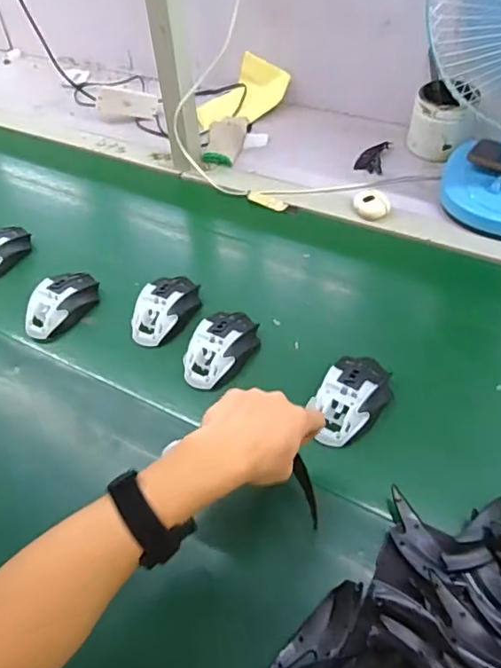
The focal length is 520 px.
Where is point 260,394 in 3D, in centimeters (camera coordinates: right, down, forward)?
(0.8, 5.2, 44.5)

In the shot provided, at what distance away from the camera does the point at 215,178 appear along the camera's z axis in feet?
2.824

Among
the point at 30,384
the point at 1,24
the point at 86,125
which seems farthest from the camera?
the point at 1,24

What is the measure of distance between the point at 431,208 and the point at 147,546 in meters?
0.644

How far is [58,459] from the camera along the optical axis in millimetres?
560

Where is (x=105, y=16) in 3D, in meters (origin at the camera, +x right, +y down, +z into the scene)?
(-0.322, -0.703, 1.158)

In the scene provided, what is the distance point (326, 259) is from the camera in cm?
77.1

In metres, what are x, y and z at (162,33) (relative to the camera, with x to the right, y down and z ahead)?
(-0.123, -0.419, 0.734)

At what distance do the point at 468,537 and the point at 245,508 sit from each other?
199 mm

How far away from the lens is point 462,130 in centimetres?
82.7

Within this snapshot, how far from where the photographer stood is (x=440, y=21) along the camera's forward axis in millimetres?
604

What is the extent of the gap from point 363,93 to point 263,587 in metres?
0.911

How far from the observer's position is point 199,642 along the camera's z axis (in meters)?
0.442

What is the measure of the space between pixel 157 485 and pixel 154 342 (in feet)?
1.006

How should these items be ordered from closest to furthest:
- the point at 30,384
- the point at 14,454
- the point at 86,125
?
the point at 14,454 → the point at 30,384 → the point at 86,125

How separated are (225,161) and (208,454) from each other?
0.632 metres

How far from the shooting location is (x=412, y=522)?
48.6 centimetres

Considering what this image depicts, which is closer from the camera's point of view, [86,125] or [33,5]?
[86,125]

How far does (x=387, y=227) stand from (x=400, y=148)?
0.211 metres

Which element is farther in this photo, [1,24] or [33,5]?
[1,24]

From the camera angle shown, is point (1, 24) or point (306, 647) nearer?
point (306, 647)

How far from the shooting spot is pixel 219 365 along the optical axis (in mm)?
603

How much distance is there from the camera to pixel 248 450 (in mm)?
390
